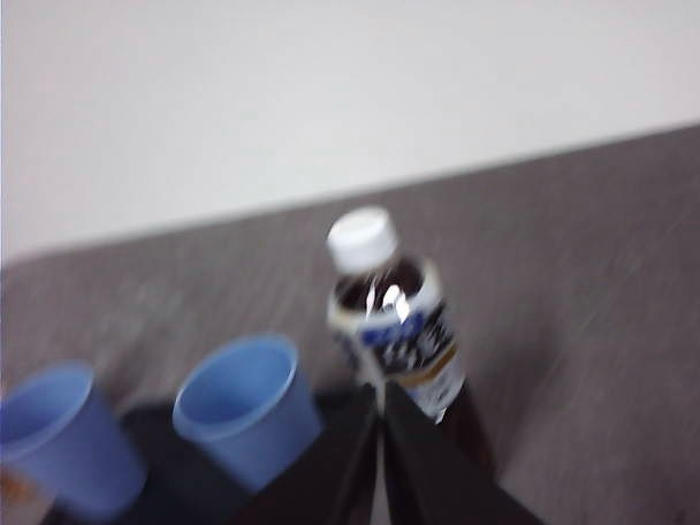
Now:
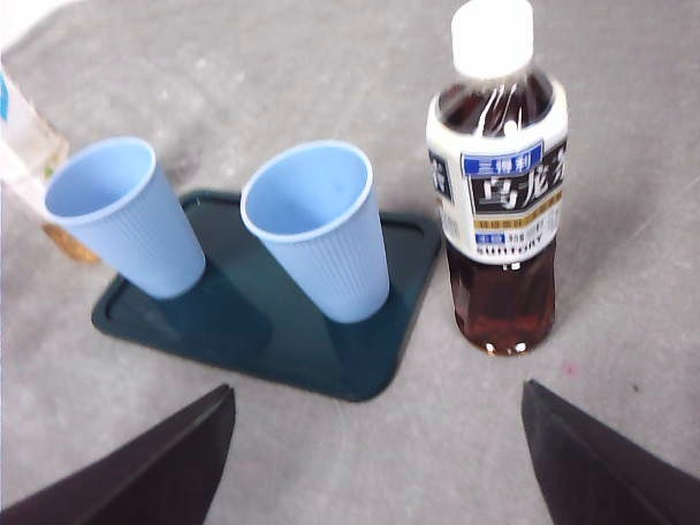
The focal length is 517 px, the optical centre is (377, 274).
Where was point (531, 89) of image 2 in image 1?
[405, 270]
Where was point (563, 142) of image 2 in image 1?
[441, 306]
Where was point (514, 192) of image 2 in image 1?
[410, 355]
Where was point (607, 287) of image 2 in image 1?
[535, 429]
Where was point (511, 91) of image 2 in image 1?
[386, 275]
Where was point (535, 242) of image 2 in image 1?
[444, 395]
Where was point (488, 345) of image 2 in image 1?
hidden
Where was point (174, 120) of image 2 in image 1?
[114, 347]
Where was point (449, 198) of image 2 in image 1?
[357, 369]
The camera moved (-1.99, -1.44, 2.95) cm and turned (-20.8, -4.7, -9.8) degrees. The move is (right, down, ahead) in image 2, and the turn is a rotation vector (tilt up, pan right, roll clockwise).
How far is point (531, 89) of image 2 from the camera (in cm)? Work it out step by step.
In image 1: (405, 270)
Lens distortion: small
Without the rotation = (405, 270) rotated by (20.8, 4.7, 9.8) degrees = (469, 82)
Disparity in x = 469 - 531 = -62 px
Pixels from centre = 469 - 377 = 92 px
Depth = (focal length · move right - pixels from centre · move ahead) / disparity = (517 · (-1.99) - 92 · 2.95) / (-62) = (-1028.83 - 271.4) / (-62) = -1300.23 / (-62) = 21.0 cm
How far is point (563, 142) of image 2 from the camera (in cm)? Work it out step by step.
In image 1: (441, 306)
Lens distortion: small
Without the rotation = (441, 306) rotated by (20.8, 4.7, 9.8) degrees = (498, 129)
Disparity in x = 498 - 563 = -65 px
Pixels from centre = 498 - 377 = 121 px
Depth = (focal length · move right - pixels from centre · move ahead) / disparity = (517 · (-1.99) - 121 · 2.95) / (-65) = (-1028.83 - 356.95) / (-65) = -1385.78 / (-65) = 21.3 cm
